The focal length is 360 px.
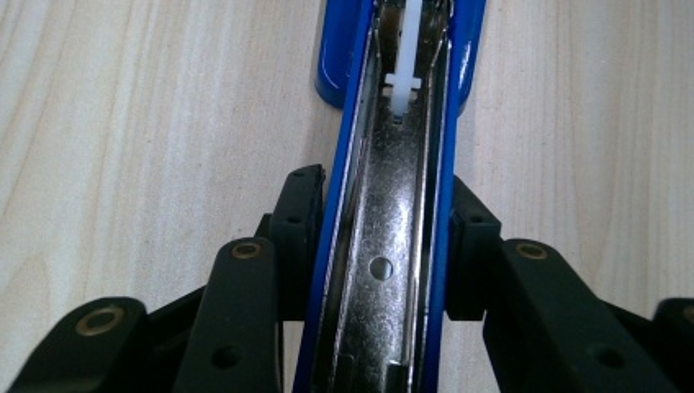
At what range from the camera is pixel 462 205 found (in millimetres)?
76

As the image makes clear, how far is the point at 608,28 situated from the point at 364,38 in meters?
0.101

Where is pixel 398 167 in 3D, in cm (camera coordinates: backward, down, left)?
(-7.6, -0.6, -1.1)

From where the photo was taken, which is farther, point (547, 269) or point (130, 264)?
point (130, 264)

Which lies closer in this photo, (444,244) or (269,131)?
(444,244)

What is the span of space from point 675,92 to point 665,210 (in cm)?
4.2

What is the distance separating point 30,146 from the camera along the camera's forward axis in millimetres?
115

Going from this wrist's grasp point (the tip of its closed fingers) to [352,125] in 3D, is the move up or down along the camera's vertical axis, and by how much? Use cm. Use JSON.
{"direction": "up", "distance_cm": 1.8}

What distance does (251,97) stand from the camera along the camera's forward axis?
119 millimetres

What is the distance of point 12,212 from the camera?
111 mm

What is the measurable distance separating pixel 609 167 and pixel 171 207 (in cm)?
14.3

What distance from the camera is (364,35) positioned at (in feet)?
0.275

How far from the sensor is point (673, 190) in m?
0.116

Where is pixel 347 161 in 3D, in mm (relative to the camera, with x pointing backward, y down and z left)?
(-75, -7, 0)

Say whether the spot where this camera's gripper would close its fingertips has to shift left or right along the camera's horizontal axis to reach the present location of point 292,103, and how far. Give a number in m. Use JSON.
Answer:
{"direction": "left", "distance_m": 0.028}

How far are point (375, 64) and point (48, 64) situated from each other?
11.5 centimetres

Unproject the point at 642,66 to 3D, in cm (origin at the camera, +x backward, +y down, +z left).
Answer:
(-12.4, -4.6, -10.3)

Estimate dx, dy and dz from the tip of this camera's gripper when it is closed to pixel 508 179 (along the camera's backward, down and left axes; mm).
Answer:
(-4, -8, -43)

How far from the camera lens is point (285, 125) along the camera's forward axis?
11.7cm

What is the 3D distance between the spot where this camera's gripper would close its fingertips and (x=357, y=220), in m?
0.040

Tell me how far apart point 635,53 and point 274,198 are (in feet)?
0.445

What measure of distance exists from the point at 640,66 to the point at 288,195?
132mm

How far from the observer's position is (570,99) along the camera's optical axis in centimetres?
12.1

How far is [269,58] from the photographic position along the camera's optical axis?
0.121 m

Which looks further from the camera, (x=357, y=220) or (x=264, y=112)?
(x=264, y=112)
